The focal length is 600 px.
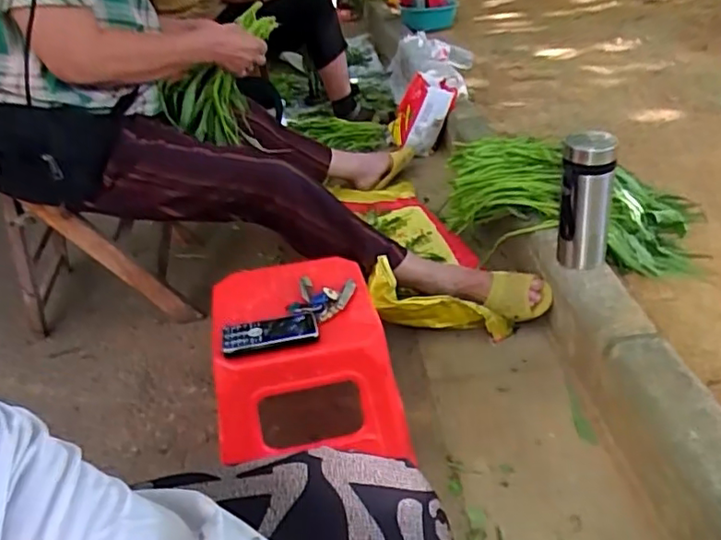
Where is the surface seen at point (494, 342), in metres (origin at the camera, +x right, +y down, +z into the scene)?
(0.249, 0.134, 1.118)

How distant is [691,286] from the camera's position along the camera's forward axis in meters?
1.079

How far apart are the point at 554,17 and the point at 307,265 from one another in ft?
6.846

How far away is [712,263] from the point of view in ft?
3.671

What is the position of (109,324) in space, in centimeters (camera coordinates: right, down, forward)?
(-52.4, 11.4, 125.8)

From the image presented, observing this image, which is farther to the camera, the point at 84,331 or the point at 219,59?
the point at 84,331

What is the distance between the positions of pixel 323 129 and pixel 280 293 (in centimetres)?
113.8

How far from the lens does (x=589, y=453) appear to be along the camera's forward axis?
866mm

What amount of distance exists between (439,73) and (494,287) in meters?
1.179

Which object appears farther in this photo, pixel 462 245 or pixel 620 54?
pixel 620 54

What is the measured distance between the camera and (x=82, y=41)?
89.4 cm

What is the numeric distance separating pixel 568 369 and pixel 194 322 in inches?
27.87

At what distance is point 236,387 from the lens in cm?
76.6

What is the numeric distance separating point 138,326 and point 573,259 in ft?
2.802

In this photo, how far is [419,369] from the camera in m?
1.055

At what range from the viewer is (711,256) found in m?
1.138

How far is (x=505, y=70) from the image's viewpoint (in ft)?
7.131

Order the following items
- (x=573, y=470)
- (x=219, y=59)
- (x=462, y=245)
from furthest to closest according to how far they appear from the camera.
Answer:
(x=462, y=245) > (x=219, y=59) > (x=573, y=470)

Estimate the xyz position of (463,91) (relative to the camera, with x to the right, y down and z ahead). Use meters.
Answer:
(0.319, -0.554, 1.872)

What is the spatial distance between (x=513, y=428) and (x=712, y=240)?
0.582 meters

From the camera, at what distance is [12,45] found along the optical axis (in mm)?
869

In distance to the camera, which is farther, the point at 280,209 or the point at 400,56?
the point at 400,56

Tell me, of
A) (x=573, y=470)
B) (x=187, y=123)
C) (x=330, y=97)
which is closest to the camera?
(x=573, y=470)
